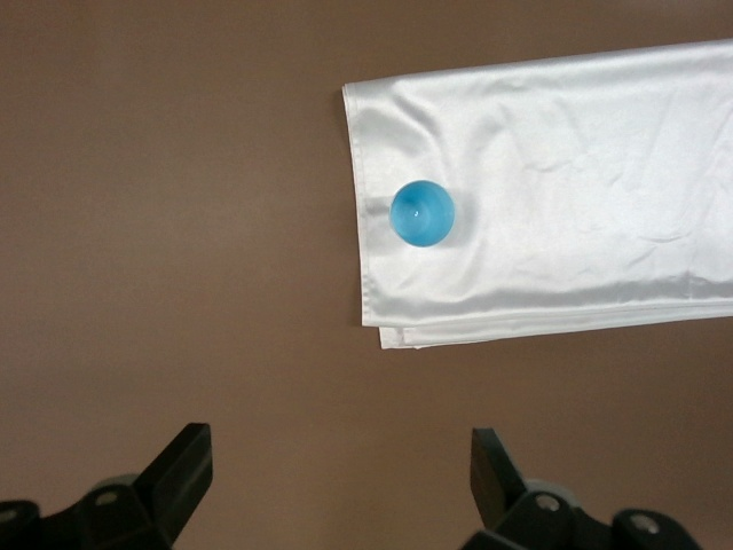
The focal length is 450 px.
Question: Would the blue cup go between two walls 4cm apart? (yes/no)
Answer: No.

Question: So how far away from us is the blue cup in this picture, in cm? Use a full sentence.
Answer: The z-distance from the camera to the blue cup is 49.9cm.

